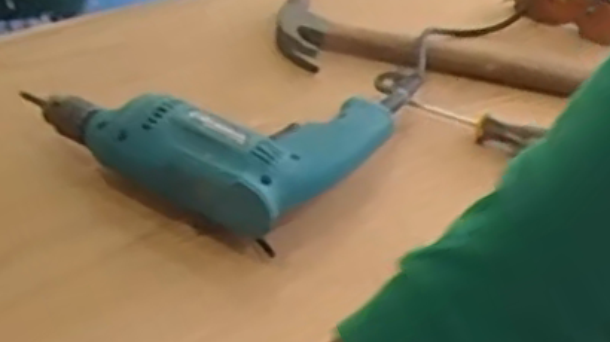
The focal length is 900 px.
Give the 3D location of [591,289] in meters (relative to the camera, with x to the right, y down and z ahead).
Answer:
(0.100, 0.041, 0.311)

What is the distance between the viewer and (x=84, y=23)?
82.4 cm

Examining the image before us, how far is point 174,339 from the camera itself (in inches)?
22.60

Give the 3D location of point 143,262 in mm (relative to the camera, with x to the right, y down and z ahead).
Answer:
(-113, 64, 636)

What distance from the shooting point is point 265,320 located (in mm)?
599

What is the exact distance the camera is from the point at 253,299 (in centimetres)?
61.7

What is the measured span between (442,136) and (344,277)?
0.191 m

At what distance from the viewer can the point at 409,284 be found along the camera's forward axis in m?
0.323

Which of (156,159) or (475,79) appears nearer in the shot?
(156,159)

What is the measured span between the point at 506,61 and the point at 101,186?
1.343 ft

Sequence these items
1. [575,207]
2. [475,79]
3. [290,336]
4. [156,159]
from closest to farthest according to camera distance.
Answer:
1. [575,207]
2. [290,336]
3. [156,159]
4. [475,79]

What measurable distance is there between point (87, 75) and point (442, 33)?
34.0 cm

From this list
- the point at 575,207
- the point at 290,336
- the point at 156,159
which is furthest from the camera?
the point at 156,159

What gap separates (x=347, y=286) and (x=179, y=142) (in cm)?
15.7

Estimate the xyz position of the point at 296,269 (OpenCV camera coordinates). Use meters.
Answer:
(-0.006, 0.071, 0.647)

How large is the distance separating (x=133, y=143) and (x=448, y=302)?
0.390 m

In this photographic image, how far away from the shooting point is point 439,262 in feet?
1.061

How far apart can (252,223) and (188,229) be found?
0.185ft

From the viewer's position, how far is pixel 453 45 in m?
0.873

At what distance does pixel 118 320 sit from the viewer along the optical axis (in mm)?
585

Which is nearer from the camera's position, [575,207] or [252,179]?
[575,207]

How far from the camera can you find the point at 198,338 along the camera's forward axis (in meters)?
0.579

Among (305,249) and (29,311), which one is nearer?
(29,311)
